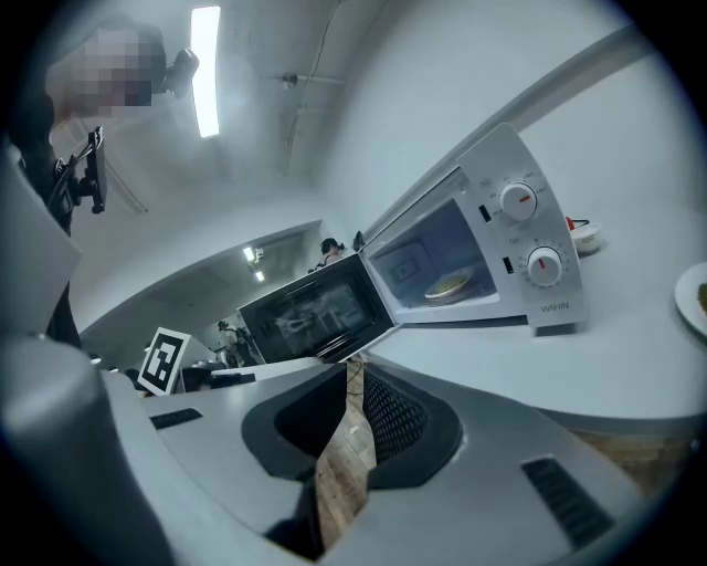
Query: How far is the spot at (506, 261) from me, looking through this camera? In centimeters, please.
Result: 18.8 cm
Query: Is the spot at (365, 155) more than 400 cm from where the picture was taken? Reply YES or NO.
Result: NO
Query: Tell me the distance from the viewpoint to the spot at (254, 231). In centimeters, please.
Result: 216.6 cm
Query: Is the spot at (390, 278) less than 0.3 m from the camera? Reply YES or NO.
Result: NO
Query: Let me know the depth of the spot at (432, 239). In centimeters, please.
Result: 54.5 cm
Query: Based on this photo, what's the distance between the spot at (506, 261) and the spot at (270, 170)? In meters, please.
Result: 3.290 m
